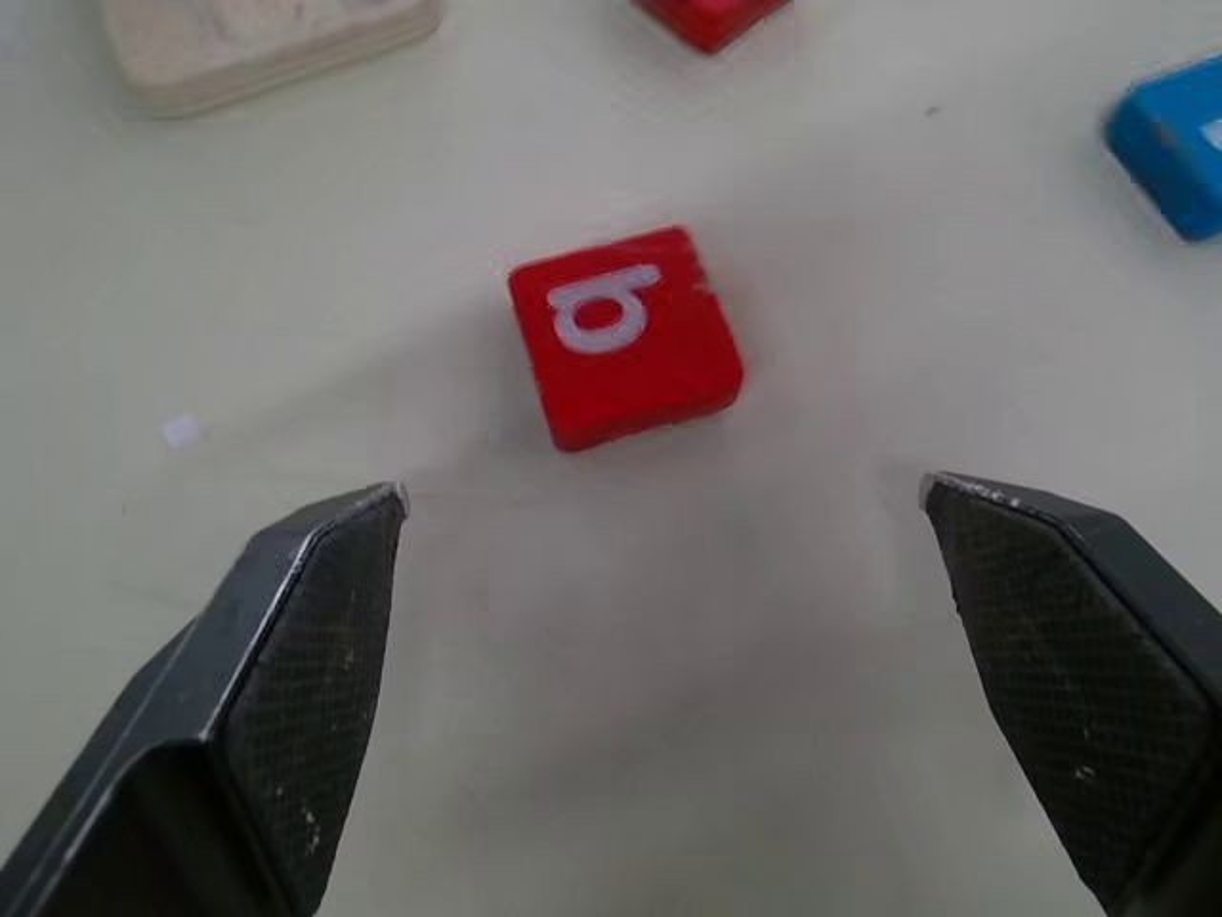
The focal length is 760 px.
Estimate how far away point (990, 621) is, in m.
0.09
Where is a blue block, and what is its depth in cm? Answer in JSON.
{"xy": [1177, 140], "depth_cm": 12.9}
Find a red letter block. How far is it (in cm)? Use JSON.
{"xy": [627, 337], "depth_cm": 11.6}
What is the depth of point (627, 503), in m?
0.11
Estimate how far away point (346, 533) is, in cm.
8.1
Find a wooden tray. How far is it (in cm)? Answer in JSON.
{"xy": [266, 41], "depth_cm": 14.5}
